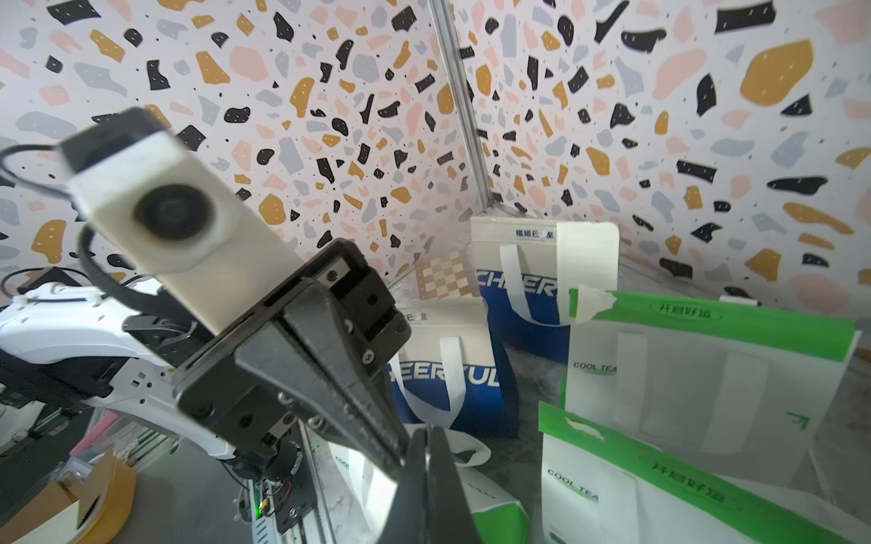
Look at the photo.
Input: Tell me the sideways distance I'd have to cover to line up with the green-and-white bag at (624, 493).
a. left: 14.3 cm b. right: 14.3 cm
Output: b.
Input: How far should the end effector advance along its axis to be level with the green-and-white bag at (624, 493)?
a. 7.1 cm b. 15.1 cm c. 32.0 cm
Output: a.
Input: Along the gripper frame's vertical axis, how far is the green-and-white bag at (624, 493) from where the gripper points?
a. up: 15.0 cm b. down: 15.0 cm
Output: b.
